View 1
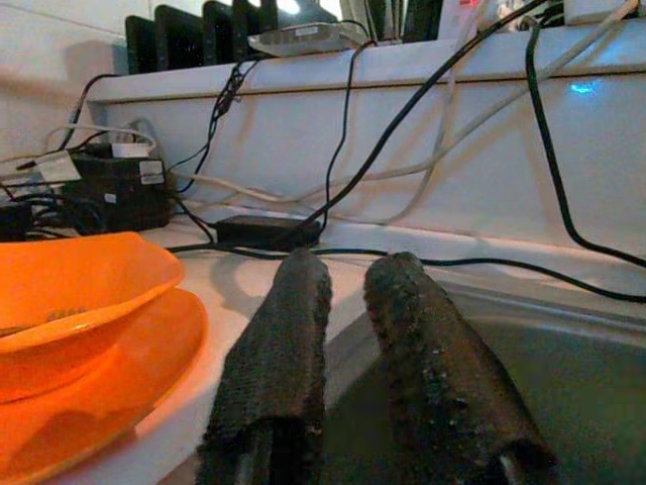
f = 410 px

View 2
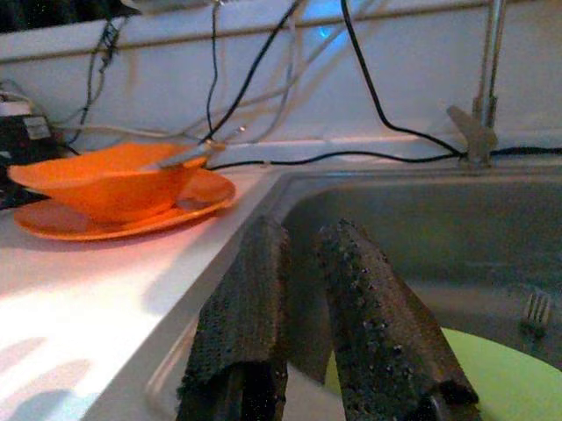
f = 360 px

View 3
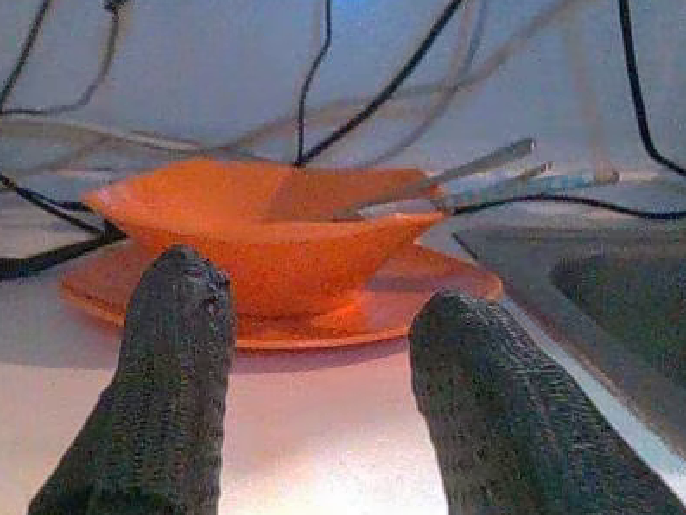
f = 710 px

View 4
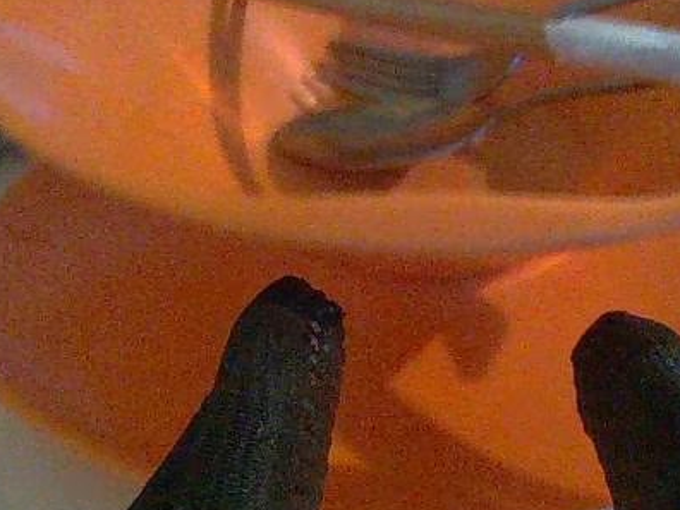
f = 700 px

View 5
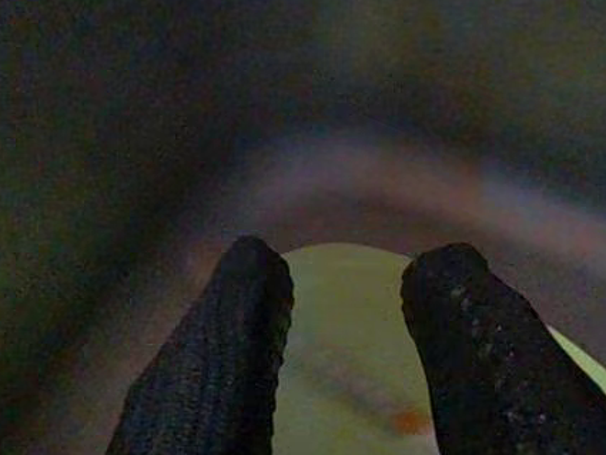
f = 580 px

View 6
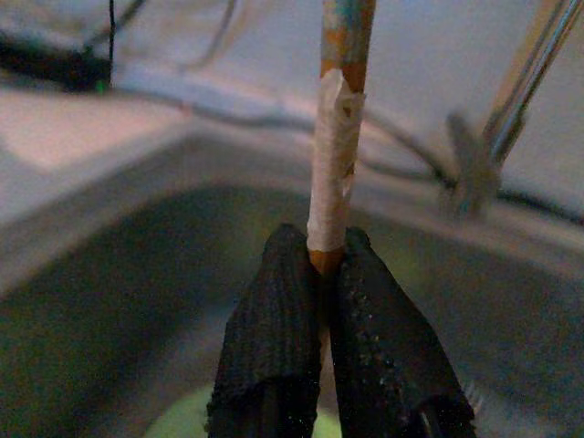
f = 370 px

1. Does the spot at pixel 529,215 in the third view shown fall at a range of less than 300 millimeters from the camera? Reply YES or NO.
NO.
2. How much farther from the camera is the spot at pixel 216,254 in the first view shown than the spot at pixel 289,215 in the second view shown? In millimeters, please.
120
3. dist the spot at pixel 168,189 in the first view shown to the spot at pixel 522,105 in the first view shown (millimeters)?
502
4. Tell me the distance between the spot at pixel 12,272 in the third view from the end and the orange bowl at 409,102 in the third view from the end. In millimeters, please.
105
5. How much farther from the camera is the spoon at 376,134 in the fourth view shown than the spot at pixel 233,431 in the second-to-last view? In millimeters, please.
126
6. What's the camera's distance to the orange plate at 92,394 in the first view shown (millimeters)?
230
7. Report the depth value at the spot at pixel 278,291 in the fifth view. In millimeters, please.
88
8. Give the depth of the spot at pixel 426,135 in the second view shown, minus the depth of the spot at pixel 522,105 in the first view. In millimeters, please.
104
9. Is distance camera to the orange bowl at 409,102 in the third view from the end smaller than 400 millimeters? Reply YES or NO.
YES.
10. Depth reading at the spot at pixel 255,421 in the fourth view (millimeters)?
71
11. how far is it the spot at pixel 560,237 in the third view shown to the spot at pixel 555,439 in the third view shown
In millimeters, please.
509
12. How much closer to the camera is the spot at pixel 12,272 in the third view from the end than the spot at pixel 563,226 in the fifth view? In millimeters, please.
180
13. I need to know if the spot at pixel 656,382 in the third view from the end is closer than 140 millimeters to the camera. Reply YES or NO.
YES.
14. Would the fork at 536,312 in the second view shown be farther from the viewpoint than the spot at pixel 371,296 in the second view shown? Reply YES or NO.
YES.
